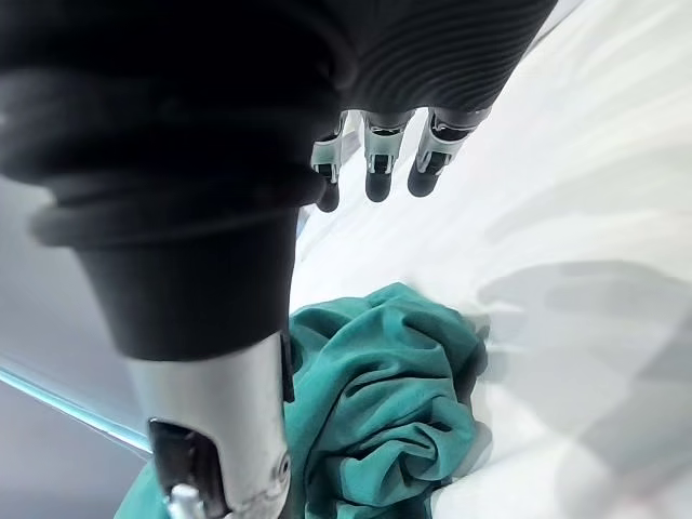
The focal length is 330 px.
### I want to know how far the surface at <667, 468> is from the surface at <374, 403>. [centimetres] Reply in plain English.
Going straight from the surface at <667, 468> to the surface at <374, 403> covers 9.0 centimetres.

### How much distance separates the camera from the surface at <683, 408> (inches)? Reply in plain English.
From the viewpoint of this photo, the surface at <683, 408> is 3.3 inches away.

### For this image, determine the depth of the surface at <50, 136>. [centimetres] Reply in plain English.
From the viewpoint of this photo, the surface at <50, 136> is 4.0 centimetres away.

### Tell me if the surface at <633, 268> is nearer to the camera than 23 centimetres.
yes

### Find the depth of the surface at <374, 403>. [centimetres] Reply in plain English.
In this image, the depth of the surface at <374, 403> is roughly 13.9 centimetres.

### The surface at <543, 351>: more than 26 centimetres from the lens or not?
no

